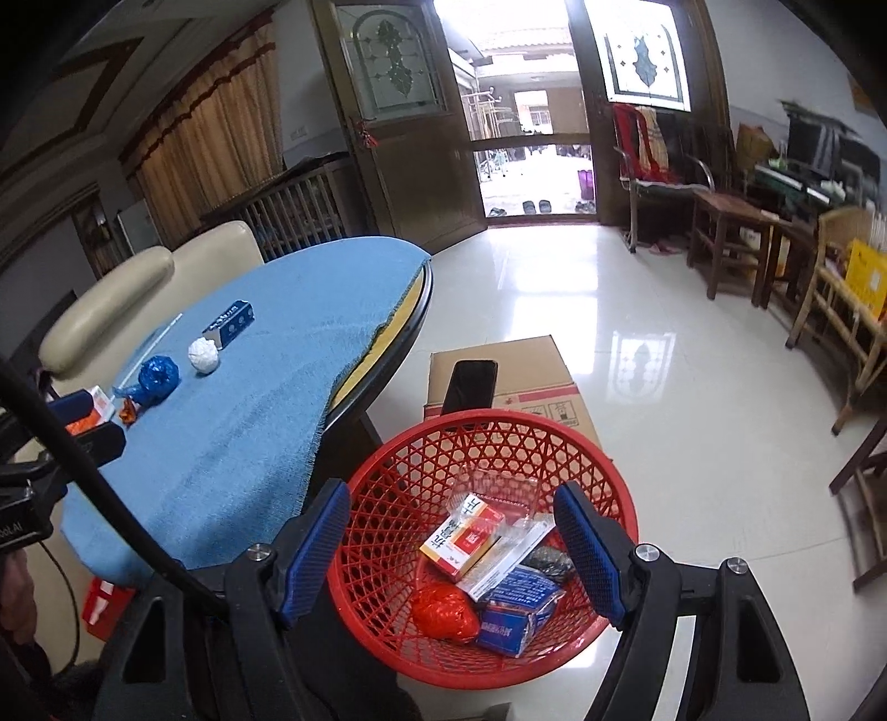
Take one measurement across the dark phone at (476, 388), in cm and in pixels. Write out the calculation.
Real span ≈ 7.2 cm
Opposite edges: (449, 385), (494, 391)
Span in pixels = √((494 - 449)² + (391 - 385)²) = 45 px
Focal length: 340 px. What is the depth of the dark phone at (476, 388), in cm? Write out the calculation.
Distance from the camera = focal length × real span / span in pixels = 340 × 7.2 / 45 = 54.4 cm
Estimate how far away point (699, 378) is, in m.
0.97
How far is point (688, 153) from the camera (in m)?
1.44
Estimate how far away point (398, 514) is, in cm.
32.4
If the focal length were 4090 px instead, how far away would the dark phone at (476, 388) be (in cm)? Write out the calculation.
Distance from the camera = focal length × real span / span in pixels = 4090 × 7.2 / 45 = 654.4 cm
